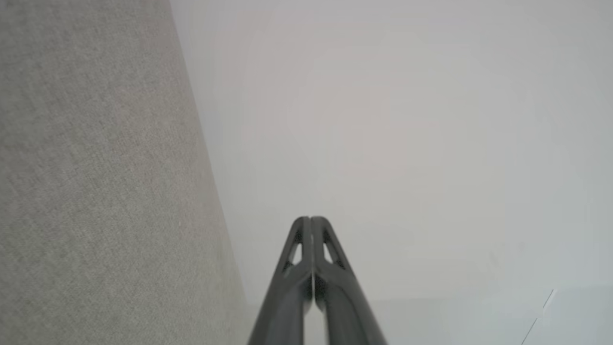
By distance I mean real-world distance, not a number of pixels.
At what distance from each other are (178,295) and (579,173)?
0.680 meters

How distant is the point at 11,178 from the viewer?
0.485 feet

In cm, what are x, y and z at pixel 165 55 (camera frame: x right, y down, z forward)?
(-15.1, -12.6, 32.3)

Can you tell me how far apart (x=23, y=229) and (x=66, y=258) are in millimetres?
32

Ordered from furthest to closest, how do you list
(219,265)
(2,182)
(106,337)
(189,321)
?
1. (219,265)
2. (189,321)
3. (106,337)
4. (2,182)

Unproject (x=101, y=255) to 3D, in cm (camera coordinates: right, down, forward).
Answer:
(-14.0, 5.6, 20.3)

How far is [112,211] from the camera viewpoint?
0.215 meters

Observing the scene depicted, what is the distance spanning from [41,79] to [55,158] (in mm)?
45

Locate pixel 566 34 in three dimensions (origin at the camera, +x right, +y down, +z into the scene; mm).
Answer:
(385, -205, 423)

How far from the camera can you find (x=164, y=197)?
0.949 ft

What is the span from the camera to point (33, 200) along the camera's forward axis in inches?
6.25

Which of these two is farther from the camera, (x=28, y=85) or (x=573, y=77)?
(x=573, y=77)

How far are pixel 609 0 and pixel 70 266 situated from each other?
0.691 m

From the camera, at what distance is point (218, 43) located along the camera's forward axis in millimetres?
476

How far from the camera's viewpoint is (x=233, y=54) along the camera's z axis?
481 millimetres

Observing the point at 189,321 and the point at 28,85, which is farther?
the point at 189,321

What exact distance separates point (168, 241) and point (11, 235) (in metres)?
0.150

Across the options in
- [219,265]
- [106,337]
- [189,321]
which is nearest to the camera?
[106,337]

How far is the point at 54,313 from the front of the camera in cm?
16.6

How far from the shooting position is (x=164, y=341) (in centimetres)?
27.4

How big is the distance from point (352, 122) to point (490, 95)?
0.228 meters

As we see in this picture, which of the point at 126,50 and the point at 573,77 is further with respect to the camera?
the point at 573,77

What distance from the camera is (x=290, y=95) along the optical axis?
505 mm
